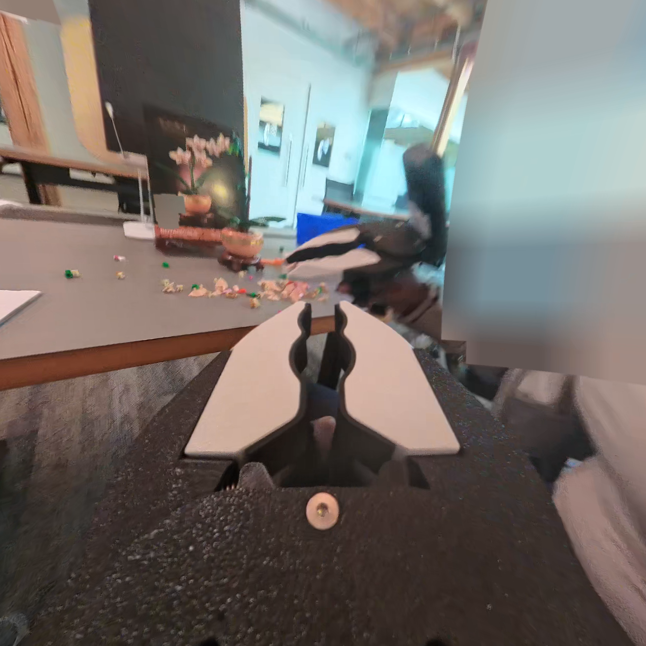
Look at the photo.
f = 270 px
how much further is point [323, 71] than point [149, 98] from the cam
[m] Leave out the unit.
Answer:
3.95
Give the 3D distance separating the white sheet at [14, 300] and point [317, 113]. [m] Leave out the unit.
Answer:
5.78
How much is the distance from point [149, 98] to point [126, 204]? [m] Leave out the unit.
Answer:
1.94
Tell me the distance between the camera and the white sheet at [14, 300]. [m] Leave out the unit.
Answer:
0.30
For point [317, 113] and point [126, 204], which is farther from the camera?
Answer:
point [317, 113]
